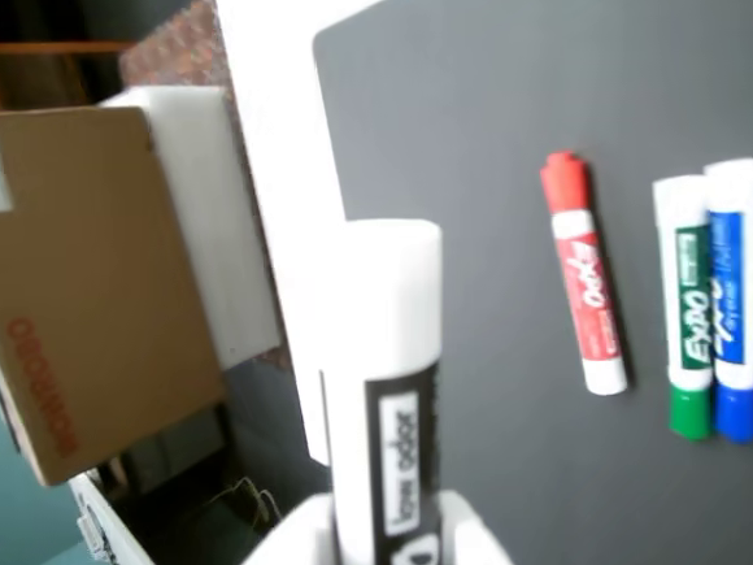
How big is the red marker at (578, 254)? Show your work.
Physical size: about 12.2 cm
Opposite edges: (559, 152), (606, 394)
Size in the image = sqrt((606 - 559)^2 + (394 - 152)^2) = 247 px
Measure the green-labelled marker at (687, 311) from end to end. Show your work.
Physical size: about 11.9 cm
Opposite edges: (678, 177), (697, 439)
Size in the image = sqrt((697 - 678)^2 + (439 - 177)^2) = 263 px
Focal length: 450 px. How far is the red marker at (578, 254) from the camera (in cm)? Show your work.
Distance from the camera = focal length * physical size / size in the image = 450 * 12.2 / 247 = 22.2 cm
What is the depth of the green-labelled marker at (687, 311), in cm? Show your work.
Distance from the camera = focal length * physical size / size in the image = 450 * 11.9 / 263 = 20.4 cm
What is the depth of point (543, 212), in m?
0.24
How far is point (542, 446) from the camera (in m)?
0.29
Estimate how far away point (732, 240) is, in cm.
18.0
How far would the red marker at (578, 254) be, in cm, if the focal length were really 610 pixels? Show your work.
Distance from the camera = focal length * physical size / size in the image = 610 * 12.2 / 247 = 30.1 cm
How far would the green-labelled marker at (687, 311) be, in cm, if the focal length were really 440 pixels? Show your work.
Distance from the camera = focal length * physical size / size in the image = 440 * 11.9 / 263 = 19.9 cm
